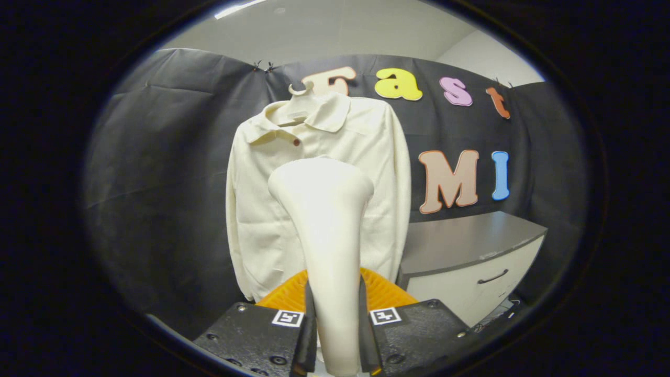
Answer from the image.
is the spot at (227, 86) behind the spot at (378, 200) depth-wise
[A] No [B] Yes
B
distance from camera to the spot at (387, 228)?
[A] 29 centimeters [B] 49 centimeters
A
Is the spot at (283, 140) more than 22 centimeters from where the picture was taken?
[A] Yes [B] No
A
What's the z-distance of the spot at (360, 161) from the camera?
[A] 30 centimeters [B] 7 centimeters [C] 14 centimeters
A
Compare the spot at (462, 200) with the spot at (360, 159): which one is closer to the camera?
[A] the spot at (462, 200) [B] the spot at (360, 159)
B
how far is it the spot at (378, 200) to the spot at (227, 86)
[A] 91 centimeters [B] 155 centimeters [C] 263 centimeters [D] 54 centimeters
A
